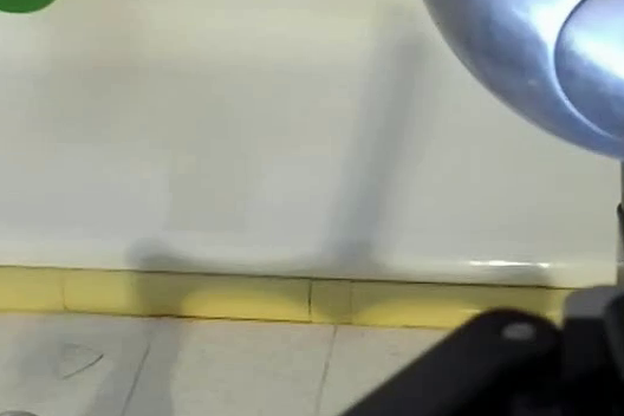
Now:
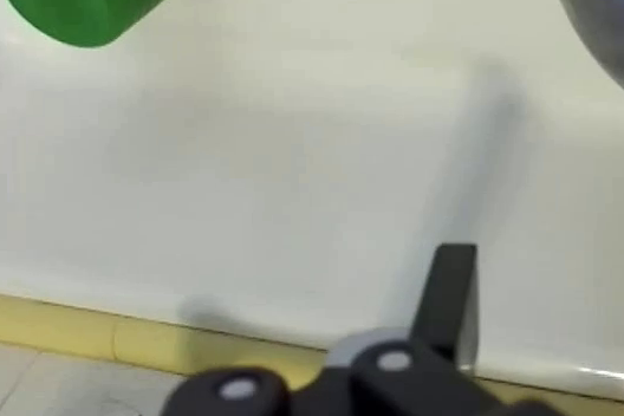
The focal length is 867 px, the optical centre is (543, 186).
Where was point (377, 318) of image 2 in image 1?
[317, 244]
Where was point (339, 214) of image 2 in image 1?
[270, 154]
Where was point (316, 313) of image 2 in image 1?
[260, 243]
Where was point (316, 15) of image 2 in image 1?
out of view
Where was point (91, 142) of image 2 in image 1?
[11, 110]
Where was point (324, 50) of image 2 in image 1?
[237, 6]
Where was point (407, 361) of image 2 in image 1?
on the gripper
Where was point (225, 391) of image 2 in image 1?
on the gripper
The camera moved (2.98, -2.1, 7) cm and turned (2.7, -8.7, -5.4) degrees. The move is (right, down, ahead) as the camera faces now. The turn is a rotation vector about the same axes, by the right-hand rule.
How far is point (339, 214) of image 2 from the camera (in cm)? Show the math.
Same point in image 1: (270, 154)
Lens distortion: small
Without the rotation = (270, 154) rotated by (-2.7, 8.7, 5.4) degrees = (411, 177)
Shift in x = 411 - 339 = 72 px
Pixels from centre = 411 - 543 = -132 px
Depth = (focal length * move right - pixels from centre * move ahead) / shift = (867 * 2.98 - (-132) * 7) / 72 = (2583.66 - (-924)) / 72 = 3507.66 / 72 = 48.7 cm
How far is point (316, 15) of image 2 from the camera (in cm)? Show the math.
Same point in image 1: out of view, so can't triangulate
Depth by eye ≈ 48.6 cm
